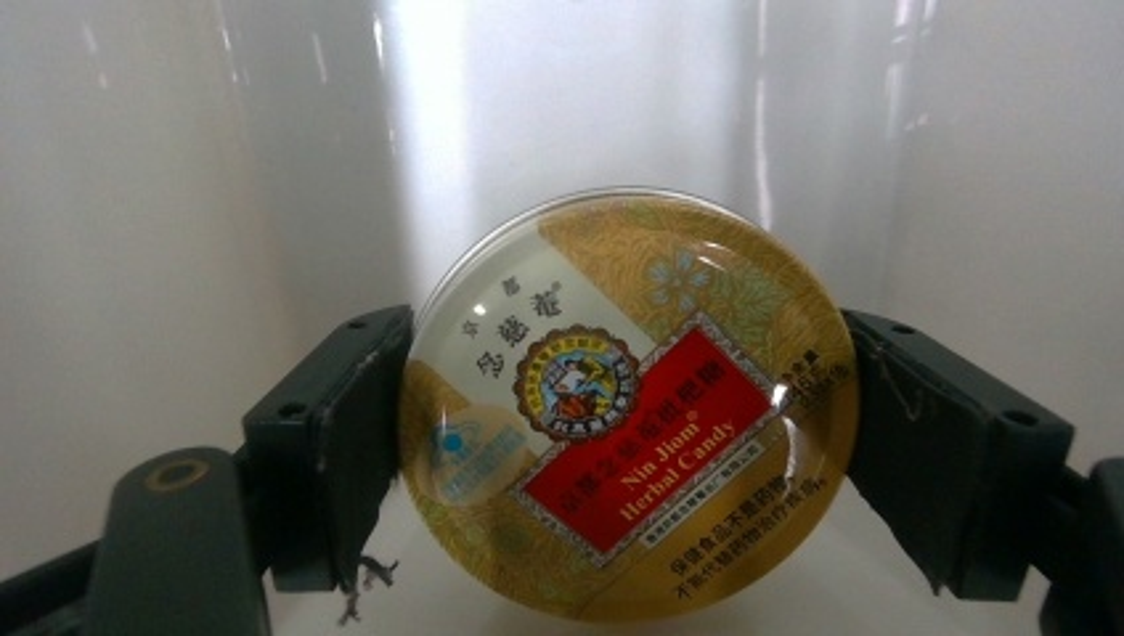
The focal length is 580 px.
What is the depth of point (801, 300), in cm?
7.9
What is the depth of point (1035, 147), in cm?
13.8
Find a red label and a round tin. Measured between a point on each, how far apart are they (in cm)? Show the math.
Red label: pixel (605, 483), depth ≈ 8.3 cm
Round tin: pixel (629, 388), depth ≈ 8.0 cm
Offset in the image plane ≈ 1.5 cm
Depth offset = 8.3 - 8.0 = 0.3 cm
Distance = sqrt(offset in the image plane^2 + depth offset^2) = sqrt(1.5^2 + 0.3^2) = 1.5 cm
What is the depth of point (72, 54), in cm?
12.3
